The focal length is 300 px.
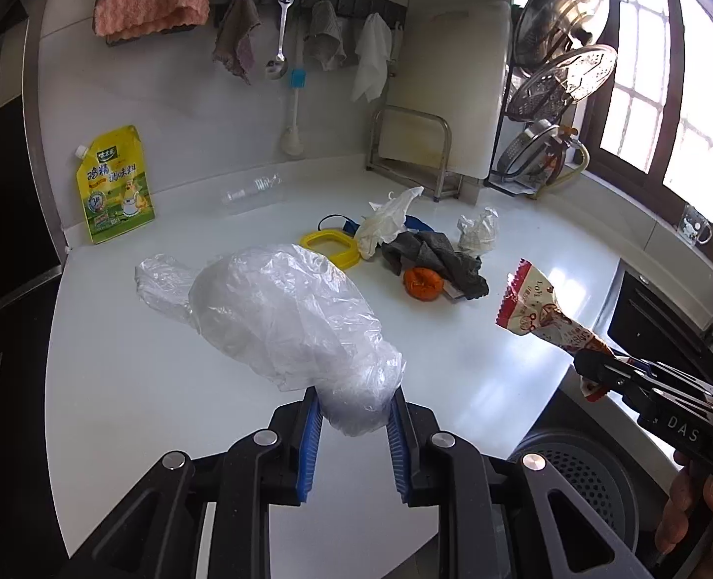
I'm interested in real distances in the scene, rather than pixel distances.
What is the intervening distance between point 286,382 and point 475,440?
17.2 centimetres

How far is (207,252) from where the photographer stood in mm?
361

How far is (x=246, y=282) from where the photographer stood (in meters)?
0.10

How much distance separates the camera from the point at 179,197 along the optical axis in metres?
0.46

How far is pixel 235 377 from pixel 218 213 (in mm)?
332

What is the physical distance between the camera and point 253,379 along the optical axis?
8.90 inches

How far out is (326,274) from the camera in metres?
0.12

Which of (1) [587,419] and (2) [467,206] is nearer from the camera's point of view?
(1) [587,419]

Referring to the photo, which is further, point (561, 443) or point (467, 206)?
point (467, 206)

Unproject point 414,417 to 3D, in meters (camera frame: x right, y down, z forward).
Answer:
(0.018, 0.040, 0.087)

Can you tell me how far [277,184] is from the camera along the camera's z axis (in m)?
0.55

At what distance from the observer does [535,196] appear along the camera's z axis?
28.55 inches

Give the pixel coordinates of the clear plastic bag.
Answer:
[284,321]

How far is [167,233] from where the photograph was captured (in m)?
0.40

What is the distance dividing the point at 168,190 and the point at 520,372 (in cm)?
58.8

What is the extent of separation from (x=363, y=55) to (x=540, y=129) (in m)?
0.37

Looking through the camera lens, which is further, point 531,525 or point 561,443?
point 561,443

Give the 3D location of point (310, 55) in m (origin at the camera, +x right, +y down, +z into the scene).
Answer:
(-0.077, -0.406, 0.404)
